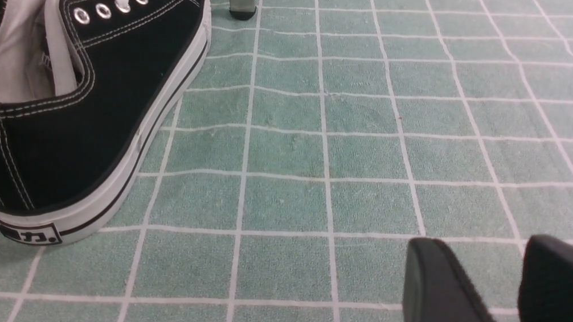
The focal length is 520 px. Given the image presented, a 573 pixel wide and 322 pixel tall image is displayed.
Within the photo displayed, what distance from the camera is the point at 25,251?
276mm

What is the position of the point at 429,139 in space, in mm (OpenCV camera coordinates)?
(92, -14, 335)

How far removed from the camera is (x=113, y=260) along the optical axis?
272 mm

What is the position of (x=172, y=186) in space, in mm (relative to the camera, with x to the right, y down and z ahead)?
(-68, 16, 308)

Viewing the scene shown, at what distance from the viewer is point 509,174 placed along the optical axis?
313mm

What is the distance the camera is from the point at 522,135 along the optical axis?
13.28 inches

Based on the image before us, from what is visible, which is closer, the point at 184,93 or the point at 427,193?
the point at 427,193

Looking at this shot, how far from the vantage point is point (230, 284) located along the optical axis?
26.1cm

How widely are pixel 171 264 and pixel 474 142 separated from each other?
202mm

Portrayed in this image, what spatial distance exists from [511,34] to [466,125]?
12.6 cm

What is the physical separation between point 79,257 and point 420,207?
0.19m

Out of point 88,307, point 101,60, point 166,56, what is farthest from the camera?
point 166,56

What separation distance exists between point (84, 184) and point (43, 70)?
8.5 cm

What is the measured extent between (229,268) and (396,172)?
118 mm

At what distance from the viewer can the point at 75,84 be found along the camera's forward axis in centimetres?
29.0

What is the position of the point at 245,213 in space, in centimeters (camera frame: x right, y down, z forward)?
(-2.3, 3.0, 29.4)

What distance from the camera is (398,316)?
0.25 meters

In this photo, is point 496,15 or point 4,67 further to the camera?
point 496,15

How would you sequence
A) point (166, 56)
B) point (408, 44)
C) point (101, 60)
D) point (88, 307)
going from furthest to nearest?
1. point (408, 44)
2. point (166, 56)
3. point (101, 60)
4. point (88, 307)

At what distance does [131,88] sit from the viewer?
1.020 feet

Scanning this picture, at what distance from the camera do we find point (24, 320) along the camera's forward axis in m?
0.25

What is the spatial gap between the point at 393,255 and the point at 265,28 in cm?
23.6

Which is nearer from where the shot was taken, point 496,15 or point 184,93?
point 184,93
